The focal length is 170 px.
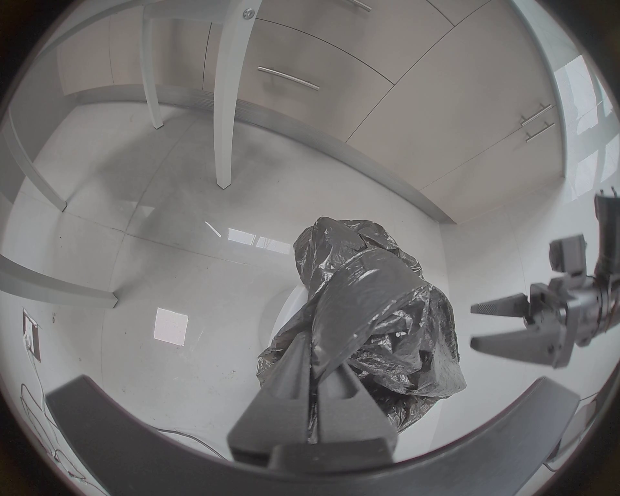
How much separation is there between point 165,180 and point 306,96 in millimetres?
415

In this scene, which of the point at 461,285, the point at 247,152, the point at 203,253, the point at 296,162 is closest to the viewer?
the point at 203,253

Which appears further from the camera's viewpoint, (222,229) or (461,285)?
(461,285)

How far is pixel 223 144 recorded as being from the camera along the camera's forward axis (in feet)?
0.84

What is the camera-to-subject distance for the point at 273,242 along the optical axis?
395mm

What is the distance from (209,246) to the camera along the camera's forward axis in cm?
32.8

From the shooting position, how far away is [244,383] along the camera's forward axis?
27.3 cm

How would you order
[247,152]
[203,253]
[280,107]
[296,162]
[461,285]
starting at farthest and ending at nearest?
[461,285]
[296,162]
[247,152]
[280,107]
[203,253]

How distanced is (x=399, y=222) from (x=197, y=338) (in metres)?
0.77

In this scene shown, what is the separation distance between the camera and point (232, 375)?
0.27m

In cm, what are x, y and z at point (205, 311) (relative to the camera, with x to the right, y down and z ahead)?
(-20.9, 12.7, 28.8)

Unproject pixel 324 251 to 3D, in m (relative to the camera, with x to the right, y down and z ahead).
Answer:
(0.008, 0.002, 0.094)

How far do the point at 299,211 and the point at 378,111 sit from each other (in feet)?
1.16

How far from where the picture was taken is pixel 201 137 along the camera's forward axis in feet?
1.25

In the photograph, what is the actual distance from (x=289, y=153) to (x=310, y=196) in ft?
0.56

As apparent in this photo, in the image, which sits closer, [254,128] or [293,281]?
[293,281]

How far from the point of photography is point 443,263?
759 mm

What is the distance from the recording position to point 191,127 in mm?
375

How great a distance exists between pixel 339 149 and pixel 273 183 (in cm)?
28.8

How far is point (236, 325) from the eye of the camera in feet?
1.00

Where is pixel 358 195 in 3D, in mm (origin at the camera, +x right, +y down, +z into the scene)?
(175, -192, 580)

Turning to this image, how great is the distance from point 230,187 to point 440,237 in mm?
1067

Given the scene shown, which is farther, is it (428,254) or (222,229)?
(428,254)
